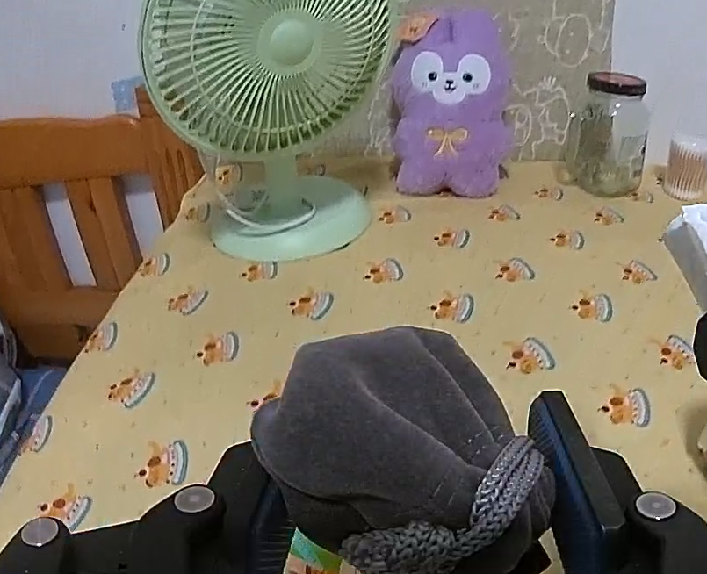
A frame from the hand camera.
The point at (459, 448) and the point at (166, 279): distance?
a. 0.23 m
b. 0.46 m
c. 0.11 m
b. 0.46 m
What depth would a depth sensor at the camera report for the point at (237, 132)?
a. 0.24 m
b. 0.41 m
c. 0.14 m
b. 0.41 m
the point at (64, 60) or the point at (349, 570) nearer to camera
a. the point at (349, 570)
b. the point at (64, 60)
a. the point at (349, 570)
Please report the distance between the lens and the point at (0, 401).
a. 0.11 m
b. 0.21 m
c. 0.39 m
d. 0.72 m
d. 0.72 m
